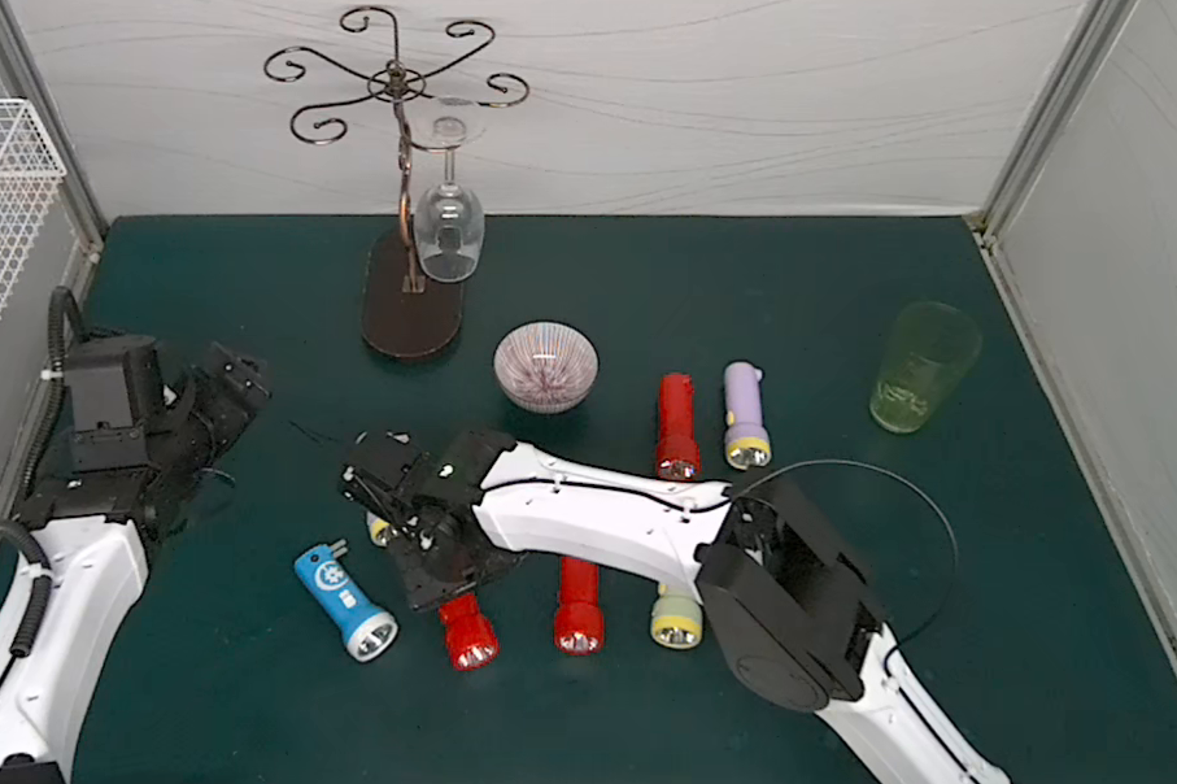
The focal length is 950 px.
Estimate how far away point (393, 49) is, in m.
0.96
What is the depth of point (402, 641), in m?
0.88
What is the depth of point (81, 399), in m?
0.64
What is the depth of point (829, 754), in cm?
82.8
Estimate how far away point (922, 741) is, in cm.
60.9
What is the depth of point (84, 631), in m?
0.51
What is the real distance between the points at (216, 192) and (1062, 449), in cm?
104.2
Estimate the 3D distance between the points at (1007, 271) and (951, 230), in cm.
9.4
